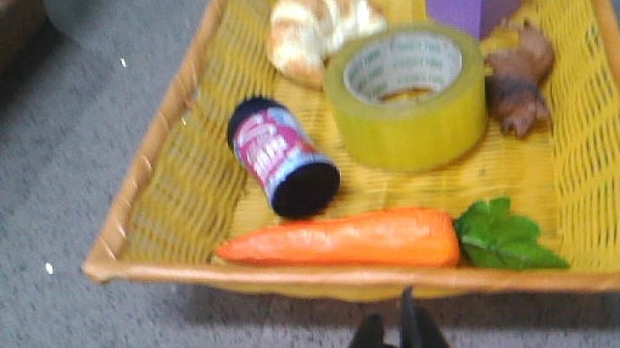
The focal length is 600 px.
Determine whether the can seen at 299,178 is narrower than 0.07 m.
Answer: Yep.
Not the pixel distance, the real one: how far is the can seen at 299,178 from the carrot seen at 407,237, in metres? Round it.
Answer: Looks like 0.08 m.
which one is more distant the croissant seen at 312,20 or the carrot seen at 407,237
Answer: Looks like the croissant.
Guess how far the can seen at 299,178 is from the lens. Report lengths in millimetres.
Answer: Roughly 359 mm from the viewpoint.
